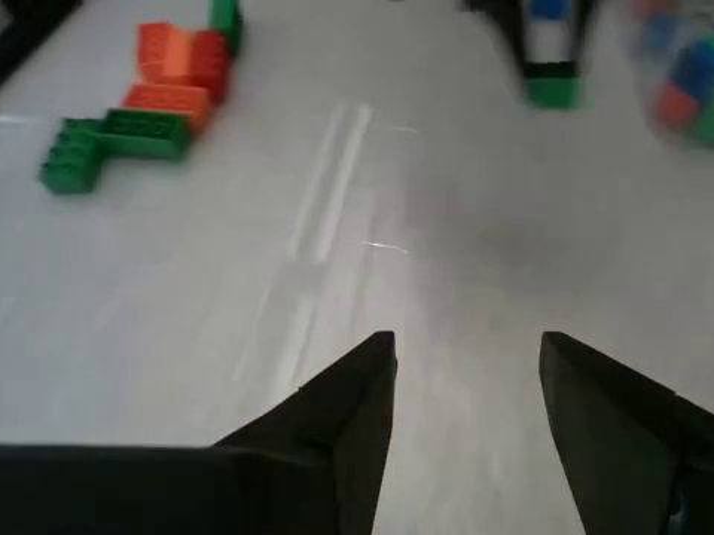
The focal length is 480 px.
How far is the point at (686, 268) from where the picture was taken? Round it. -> 32 centimeters
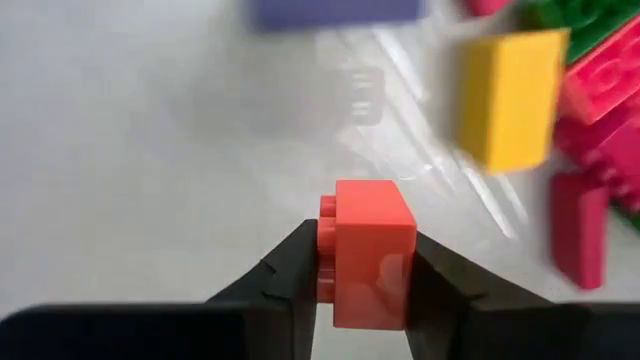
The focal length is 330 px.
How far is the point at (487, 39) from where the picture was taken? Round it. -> 15 centimeters
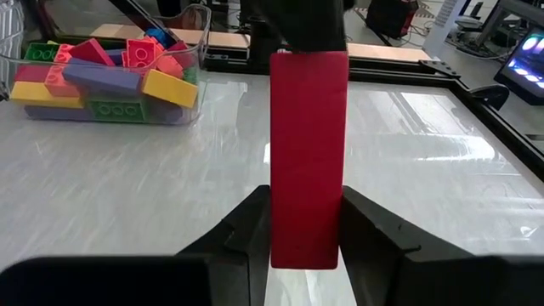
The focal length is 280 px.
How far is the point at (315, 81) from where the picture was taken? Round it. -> 9 centimeters
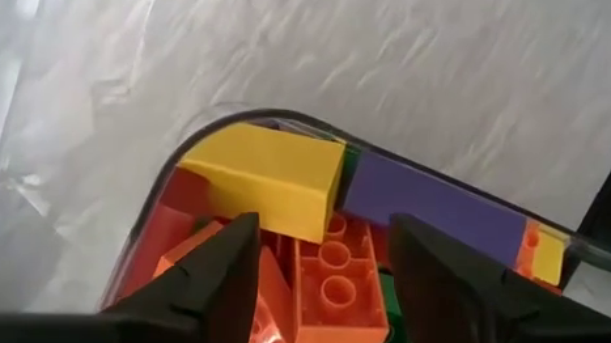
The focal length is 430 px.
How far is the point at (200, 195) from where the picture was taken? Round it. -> 16 centimeters
